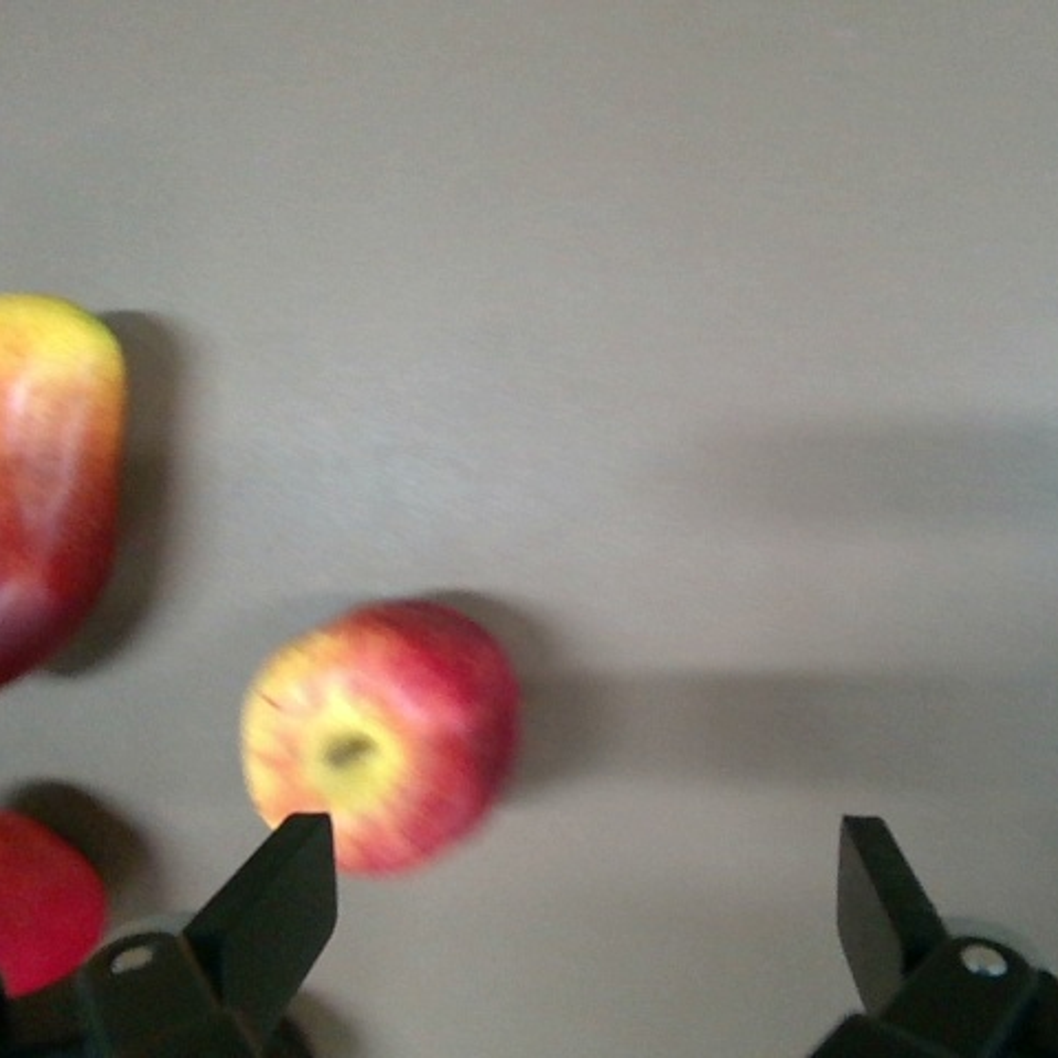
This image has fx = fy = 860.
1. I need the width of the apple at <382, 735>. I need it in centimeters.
approximately 7 cm
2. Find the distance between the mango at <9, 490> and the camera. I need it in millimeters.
approximately 226 mm
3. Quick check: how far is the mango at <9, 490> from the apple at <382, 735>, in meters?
approximately 0.12 m
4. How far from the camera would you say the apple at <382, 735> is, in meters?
approximately 0.21 m
